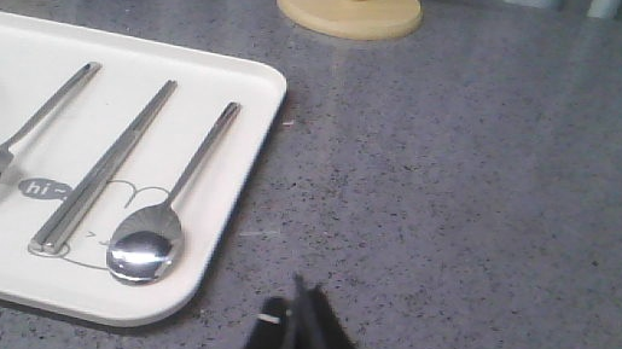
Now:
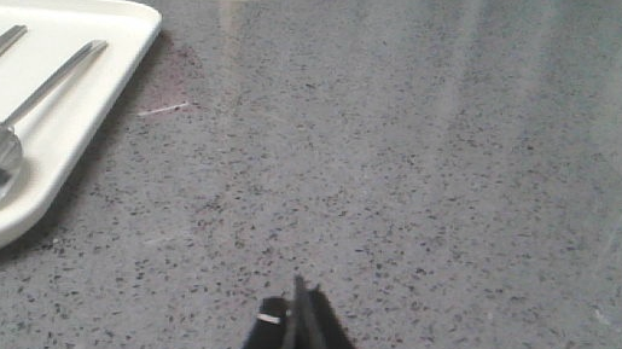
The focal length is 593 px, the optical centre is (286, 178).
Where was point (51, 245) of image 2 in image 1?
[199, 315]
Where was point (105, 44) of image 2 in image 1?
[240, 107]
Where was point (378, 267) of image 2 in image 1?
out of view
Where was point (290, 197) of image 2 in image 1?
[379, 291]
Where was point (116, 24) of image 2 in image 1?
[249, 85]
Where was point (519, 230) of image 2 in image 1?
out of view
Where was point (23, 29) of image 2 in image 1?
[174, 84]
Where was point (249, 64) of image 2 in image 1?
[356, 137]
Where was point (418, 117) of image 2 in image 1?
[499, 216]
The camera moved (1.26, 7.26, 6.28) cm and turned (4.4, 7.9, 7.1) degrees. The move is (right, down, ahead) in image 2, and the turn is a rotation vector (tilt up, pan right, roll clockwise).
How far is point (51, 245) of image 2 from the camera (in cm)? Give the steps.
Match in image 1: (199, 315)
Lens distortion: small
With the camera's turn undone = (199, 315) rotated by (-4.4, -7.9, -7.1) degrees = (132, 384)
Disparity in y = 384 - 245 = 139 px
Pixels from centre = 384 - 178 = 206 px
Depth = (focal length * move down - pixels from centre * move ahead) / disparity = (593 * 7.26 - 206 * 6.28) / 139 = (4305.18 - 1293.68) / 139 = 3011.5 / 139 = 21.7 cm
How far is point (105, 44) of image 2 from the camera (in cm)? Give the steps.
Match in image 1: (240, 107)
Lens distortion: small
With the camera's turn undone = (240, 107) rotated by (-4.4, -7.9, -7.1) degrees = (151, 163)
Disparity in y = 163 - 44 = 119 px
Pixels from centre = 163 - 178 = -15 px
Depth = (focal length * move down - pixels from centre * move ahead) / disparity = (593 * 7.26 - (-15) * 6.28) / 119 = (4305.18 - (-94.2)) / 119 = 4399.38 / 119 = 37.0 cm
